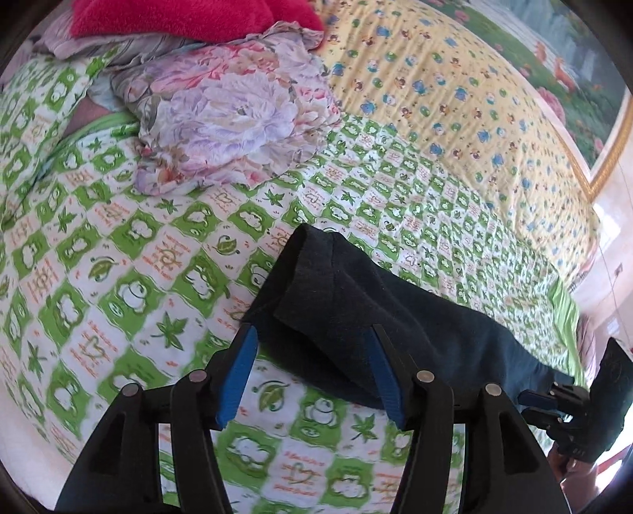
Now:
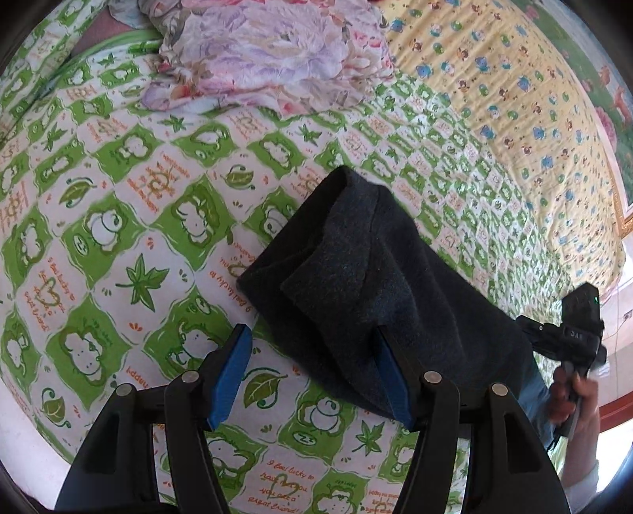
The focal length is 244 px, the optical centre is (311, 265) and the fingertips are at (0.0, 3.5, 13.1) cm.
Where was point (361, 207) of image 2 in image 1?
[321, 251]
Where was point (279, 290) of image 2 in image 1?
[273, 317]
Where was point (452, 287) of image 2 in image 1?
[412, 300]
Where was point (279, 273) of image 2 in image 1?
[270, 309]
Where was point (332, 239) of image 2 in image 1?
[302, 275]
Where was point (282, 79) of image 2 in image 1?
[245, 151]
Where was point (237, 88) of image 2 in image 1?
[211, 166]
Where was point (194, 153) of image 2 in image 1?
[189, 231]
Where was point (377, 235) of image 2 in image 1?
[338, 268]
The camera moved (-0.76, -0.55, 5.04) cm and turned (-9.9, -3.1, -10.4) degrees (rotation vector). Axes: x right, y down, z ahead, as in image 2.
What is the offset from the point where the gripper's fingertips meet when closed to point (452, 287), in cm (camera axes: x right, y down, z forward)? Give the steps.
Same point in image 1: (412, 300)
Lens distortion: too large to triangulate
Depth: about 17.7 cm
Right of the camera: about 11.7 cm
Down from the camera: about 1.8 cm
Offset = (right, down, depth) - fingertips = (11.7, 1.8, 17.7) - (0.0, 3.5, 13.1) = (11.7, -1.7, 4.6) cm
Would closing now pinch that exact spot? no
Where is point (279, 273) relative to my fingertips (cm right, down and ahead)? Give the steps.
Same point in image 1: (270, 309)
Lens distortion: too large to triangulate
Depth: about 12.2 cm
Right of the camera = (x - centre x) * depth / focal length = (279 - 311) * 12.2 / 244 = -1.6 cm
Down from the camera = (y - centre y) * depth / focal length = (273 - 265) * 12.2 / 244 = 0.4 cm
Offset = (right, down, depth) - fingertips = (-1.6, 0.4, 12.2) - (0.0, 3.5, 13.1) = (-1.6, -3.1, -0.9) cm
Would closing now pinch that exact spot? no
